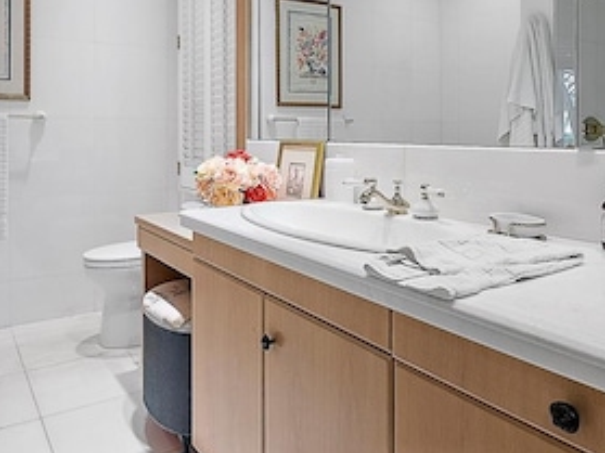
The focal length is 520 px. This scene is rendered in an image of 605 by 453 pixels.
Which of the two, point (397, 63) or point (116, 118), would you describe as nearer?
point (397, 63)

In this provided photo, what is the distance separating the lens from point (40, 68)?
2724 mm

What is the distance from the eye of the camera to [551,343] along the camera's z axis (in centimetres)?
69

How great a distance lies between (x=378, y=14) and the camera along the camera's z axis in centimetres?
181

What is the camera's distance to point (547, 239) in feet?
4.29

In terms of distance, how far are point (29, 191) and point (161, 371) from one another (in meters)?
1.58

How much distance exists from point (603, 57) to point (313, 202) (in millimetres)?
952

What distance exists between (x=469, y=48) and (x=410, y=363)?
1.02 meters

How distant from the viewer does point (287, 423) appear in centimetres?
129

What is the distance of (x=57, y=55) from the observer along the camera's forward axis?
9.08 ft

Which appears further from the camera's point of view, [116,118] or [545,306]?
[116,118]

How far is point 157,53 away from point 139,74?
0.58 feet

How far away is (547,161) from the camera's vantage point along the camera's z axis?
52.2 inches

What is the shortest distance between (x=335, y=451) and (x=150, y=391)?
0.99 m

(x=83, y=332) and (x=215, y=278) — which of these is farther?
(x=83, y=332)

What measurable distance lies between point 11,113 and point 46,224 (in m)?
0.65

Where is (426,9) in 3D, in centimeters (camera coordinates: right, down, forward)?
(40, -71, 164)

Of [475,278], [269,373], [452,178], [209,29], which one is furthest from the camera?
[209,29]

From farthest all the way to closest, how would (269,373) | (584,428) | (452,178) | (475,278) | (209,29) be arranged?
(209,29) → (452,178) → (269,373) → (475,278) → (584,428)

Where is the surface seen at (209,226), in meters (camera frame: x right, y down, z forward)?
(-0.27, -0.01, 1.50)

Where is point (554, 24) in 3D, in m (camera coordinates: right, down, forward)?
(0.64, -0.52, 1.32)

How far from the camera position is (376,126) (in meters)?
1.87

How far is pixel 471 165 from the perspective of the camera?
151 cm
